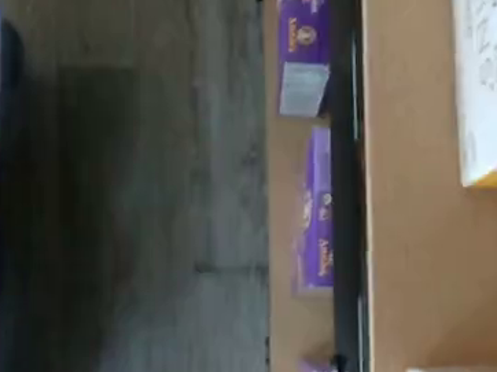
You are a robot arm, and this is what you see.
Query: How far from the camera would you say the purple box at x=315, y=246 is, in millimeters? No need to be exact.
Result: 722 mm.
